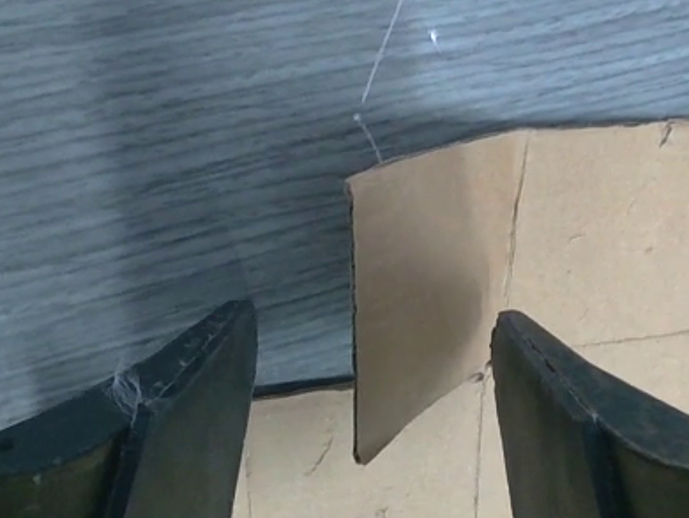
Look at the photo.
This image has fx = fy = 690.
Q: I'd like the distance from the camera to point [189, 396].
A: 10 centimetres
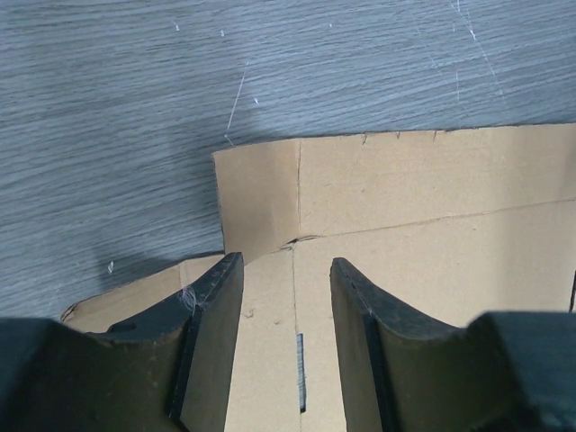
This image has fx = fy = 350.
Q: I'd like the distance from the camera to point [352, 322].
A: 10 centimetres
